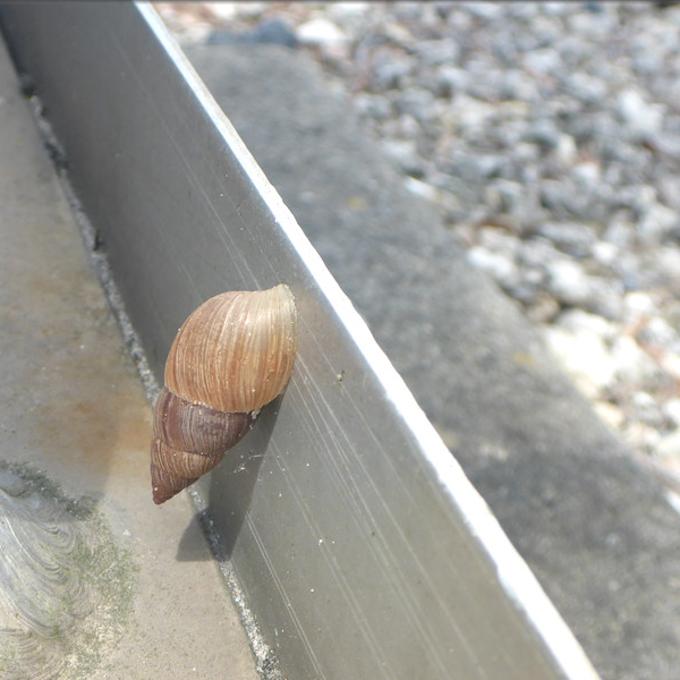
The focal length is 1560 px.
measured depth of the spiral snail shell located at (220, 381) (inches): 4.8
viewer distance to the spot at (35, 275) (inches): 6.3
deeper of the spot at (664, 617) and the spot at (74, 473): spot at (664, 617)
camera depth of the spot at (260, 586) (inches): 5.2
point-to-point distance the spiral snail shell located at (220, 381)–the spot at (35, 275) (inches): 1.7
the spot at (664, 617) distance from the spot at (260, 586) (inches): 2.8
